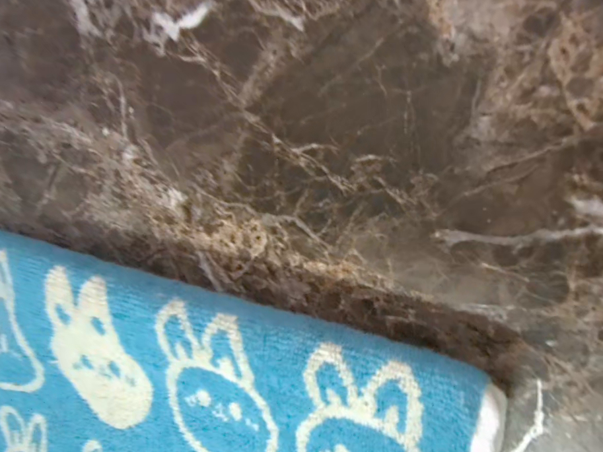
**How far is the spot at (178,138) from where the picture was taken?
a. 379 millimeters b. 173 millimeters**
b.

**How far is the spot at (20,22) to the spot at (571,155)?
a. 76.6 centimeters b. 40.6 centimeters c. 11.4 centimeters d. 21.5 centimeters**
d.

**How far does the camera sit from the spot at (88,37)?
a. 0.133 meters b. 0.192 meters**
b.

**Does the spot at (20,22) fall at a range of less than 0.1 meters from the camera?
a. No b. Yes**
a.

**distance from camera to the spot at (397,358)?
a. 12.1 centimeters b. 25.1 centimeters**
a.

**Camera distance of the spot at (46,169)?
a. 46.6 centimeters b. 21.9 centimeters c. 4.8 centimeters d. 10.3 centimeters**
b.

